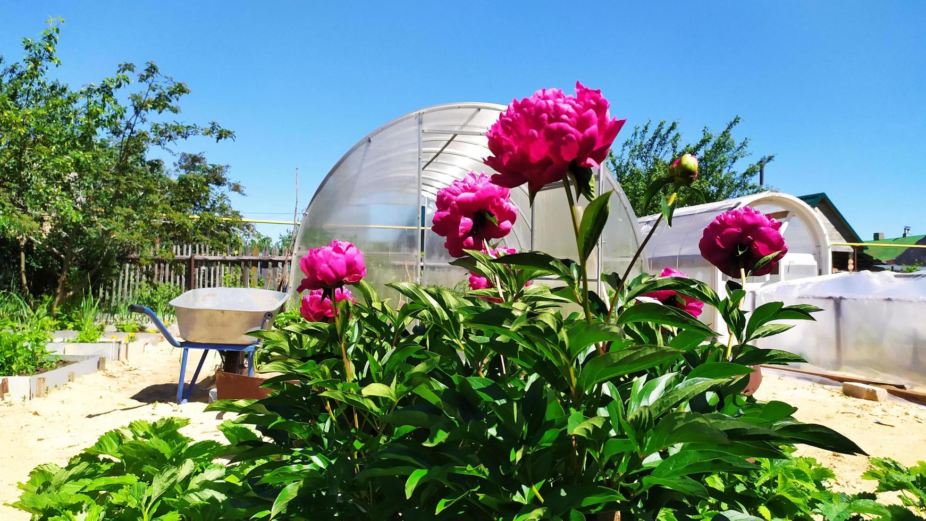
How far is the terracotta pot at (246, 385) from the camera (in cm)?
315.0
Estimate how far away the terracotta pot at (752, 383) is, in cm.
377.3
